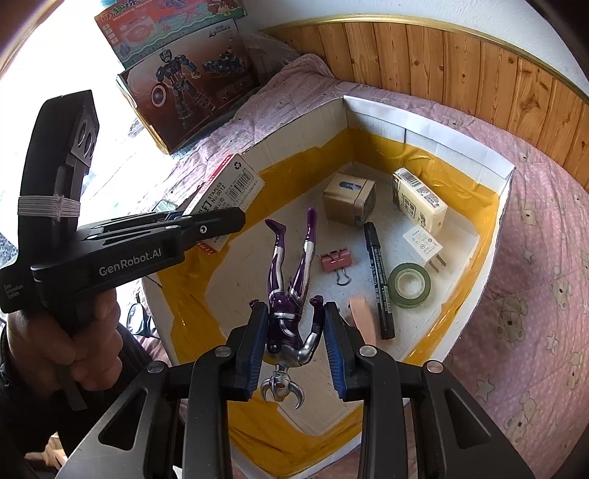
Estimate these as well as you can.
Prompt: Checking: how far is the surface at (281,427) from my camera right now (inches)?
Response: 6in.

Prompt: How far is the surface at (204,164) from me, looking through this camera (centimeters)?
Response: 46cm.

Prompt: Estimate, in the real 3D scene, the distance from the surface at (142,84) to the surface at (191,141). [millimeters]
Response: 250mm.

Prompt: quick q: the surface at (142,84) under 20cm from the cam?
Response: No.

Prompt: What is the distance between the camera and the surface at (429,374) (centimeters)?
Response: 6cm.

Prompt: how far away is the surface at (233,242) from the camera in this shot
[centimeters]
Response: 26cm.

